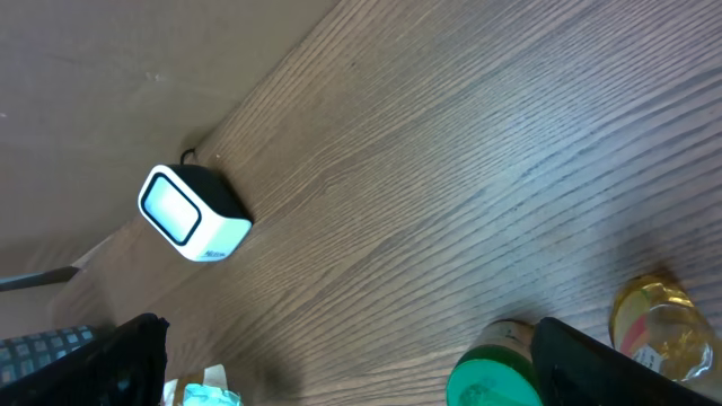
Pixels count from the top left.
Depth aside, aligning with the bottle near (662, 336) needs a move of 0.167 m right and 0.079 m down.
